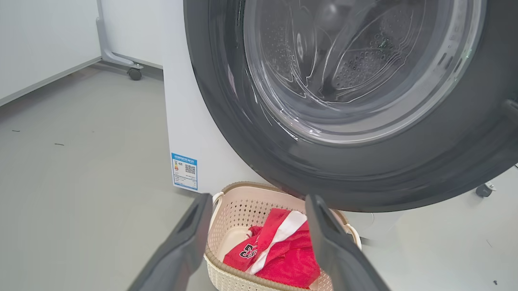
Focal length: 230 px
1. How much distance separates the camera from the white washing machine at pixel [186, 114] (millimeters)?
480 mm
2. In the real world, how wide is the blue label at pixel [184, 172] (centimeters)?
6.4 cm
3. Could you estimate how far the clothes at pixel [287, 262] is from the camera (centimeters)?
42.3 cm
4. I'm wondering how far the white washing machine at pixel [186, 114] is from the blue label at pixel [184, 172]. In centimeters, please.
15.0 cm
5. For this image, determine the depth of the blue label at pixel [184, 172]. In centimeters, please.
56.8 cm
